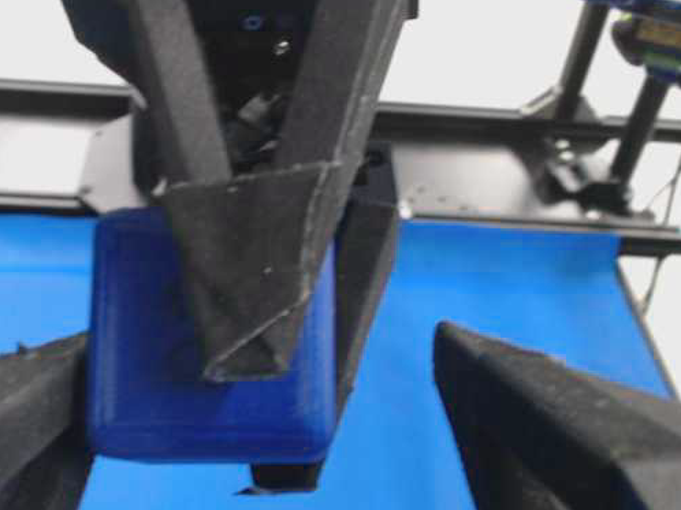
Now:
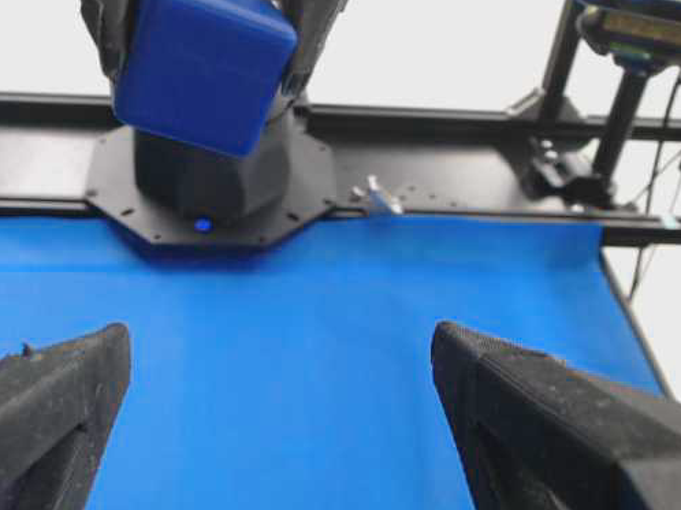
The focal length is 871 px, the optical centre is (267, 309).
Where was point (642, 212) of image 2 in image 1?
[660, 221]
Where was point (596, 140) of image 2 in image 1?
[614, 141]
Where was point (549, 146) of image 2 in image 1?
[564, 147]
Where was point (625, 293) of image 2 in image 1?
[640, 304]
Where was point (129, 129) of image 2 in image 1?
[127, 121]
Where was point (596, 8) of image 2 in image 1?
[630, 15]
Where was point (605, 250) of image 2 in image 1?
[621, 260]
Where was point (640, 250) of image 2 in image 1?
[658, 261]
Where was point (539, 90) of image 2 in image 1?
[555, 89]
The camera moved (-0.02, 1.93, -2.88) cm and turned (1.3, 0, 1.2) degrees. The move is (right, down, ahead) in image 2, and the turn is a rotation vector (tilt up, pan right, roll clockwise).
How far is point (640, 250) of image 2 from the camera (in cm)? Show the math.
Same point in image 1: (658, 261)
Lens distortion: small
With the camera's turn undone = (658, 261) rotated by (-1.3, 0, -1.2) degrees = (657, 273)
Disparity in y = 273 - 250 = 23 px
Pixels from centre = 273 - 309 = -36 px
Depth = (focal length × move down - pixels from centre × move ahead) / disparity = (871 × 1.93 - (-36) × (-2.88)) / 23 = (1681.03 - 103.68) / 23 = 1577.35 / 23 = 68.6 cm
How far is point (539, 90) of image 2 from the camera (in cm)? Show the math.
Same point in image 1: (555, 89)
Lens distortion: small
With the camera's turn undone = (555, 89) rotated by (-1.3, 0, -1.2) degrees = (549, 104)
Disparity in y = 104 - 90 = 14 px
Pixels from centre = 104 - 309 = -205 px
Depth = (focal length × move down - pixels from centre × move ahead) / disparity = (871 × 1.93 - (-205) × (-2.88)) / 14 = (1681.03 - 590.4) / 14 = 1090.63 / 14 = 77.9 cm
